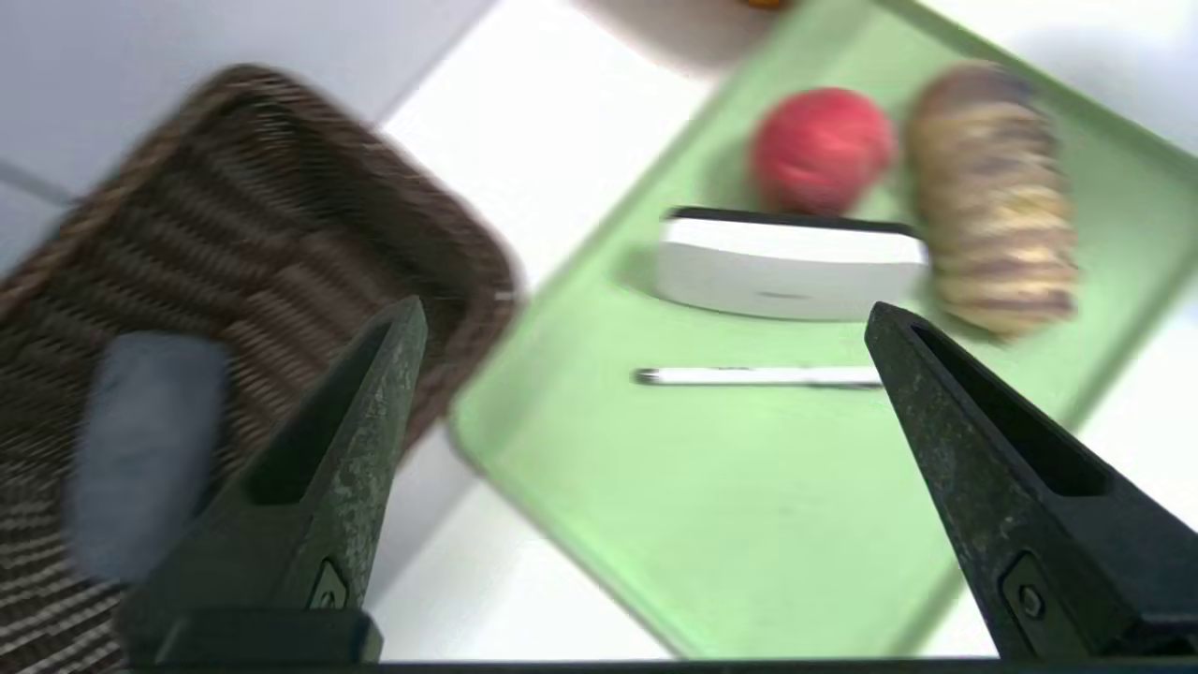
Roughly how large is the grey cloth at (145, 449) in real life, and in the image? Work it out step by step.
Actual size: about 12.2 cm
Endpoints: (111, 581), (175, 334)
Size in the image = sqrt((175 - 111)^2 + (581 - 334)^2) = 255 px
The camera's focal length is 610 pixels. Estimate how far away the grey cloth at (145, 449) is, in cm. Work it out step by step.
Distance = focal length * actual size / size in the image = 610 * 12.2 / 255 = 29.2 cm
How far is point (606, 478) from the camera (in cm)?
33.2
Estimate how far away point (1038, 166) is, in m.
0.304
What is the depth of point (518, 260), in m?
0.366
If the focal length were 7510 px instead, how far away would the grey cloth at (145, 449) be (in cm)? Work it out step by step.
Distance = focal length * actual size / size in the image = 7510 * 12.2 / 255 = 359.3 cm
